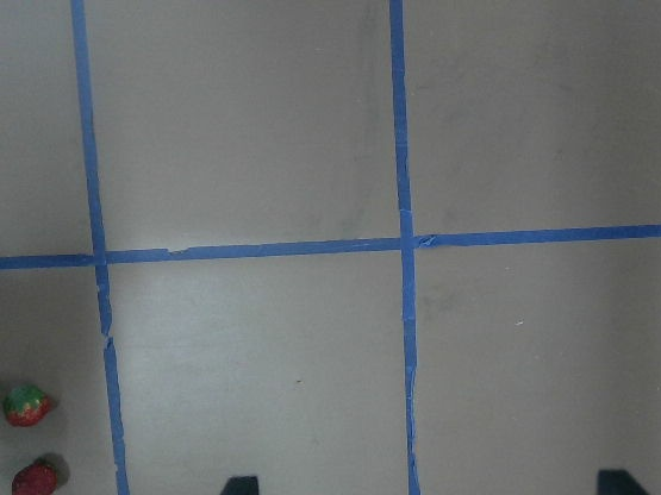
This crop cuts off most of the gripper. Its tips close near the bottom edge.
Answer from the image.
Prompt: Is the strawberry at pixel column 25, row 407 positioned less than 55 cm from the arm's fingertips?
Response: yes

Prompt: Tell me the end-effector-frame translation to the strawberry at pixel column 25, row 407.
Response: left: 29.4 cm, then down: 6.4 cm, then forward: 26.2 cm

